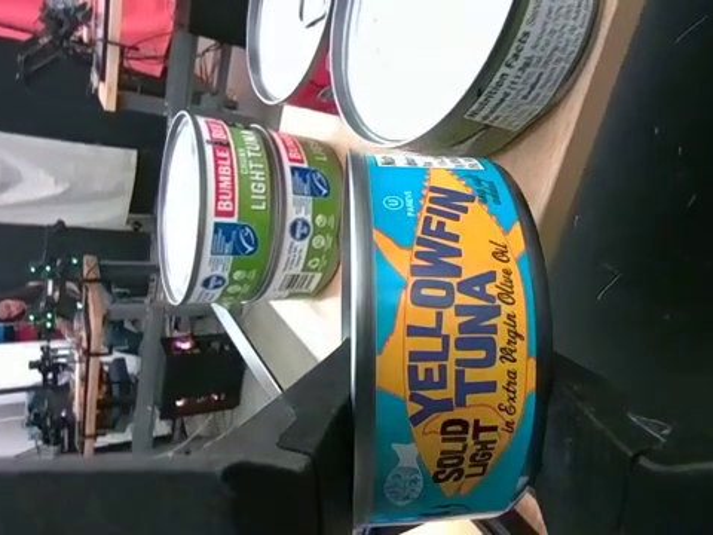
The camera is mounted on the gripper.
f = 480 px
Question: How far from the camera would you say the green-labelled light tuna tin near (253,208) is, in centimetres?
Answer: 19.9 centimetres.

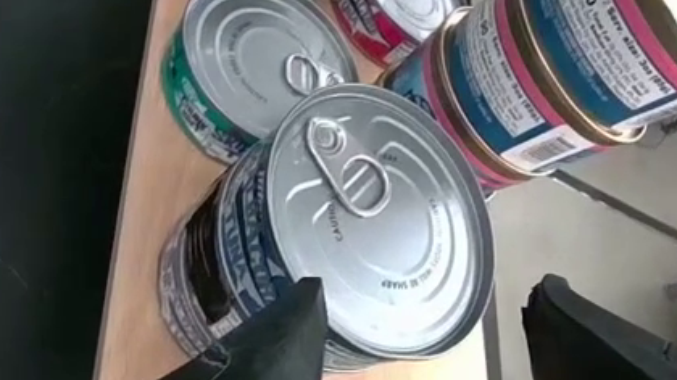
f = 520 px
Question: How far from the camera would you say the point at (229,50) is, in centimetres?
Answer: 22.5 centimetres.

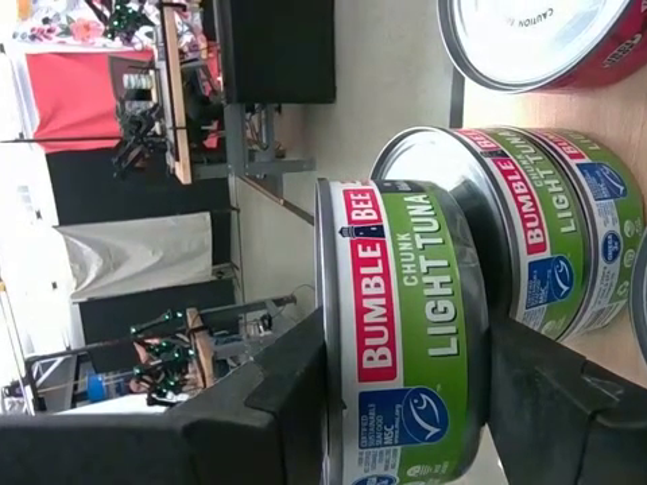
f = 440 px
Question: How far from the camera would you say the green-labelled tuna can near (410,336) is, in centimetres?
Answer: 8.7 centimetres.

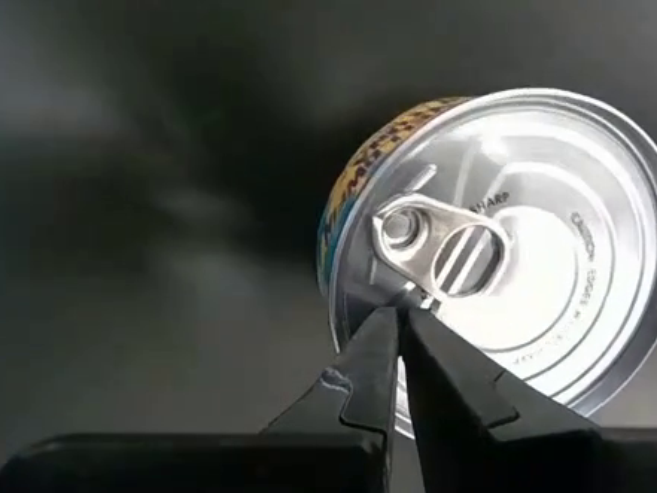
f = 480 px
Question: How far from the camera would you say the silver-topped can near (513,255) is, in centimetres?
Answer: 11.3 centimetres.

